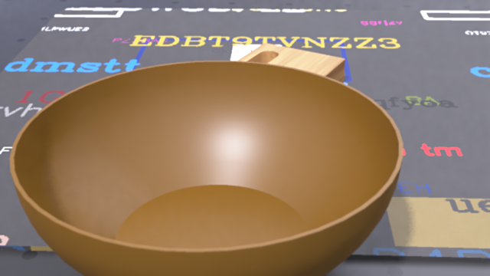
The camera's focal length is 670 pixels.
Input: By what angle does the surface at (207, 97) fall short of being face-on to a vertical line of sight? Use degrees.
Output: 69°
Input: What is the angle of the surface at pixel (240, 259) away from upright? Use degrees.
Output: 4°
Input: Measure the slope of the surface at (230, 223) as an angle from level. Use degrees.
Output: 0°
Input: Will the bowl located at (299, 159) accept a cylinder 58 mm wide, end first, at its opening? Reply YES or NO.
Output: YES
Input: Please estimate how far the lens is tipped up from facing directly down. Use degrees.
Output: 61°
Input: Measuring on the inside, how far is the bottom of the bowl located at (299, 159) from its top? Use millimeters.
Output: 38 mm
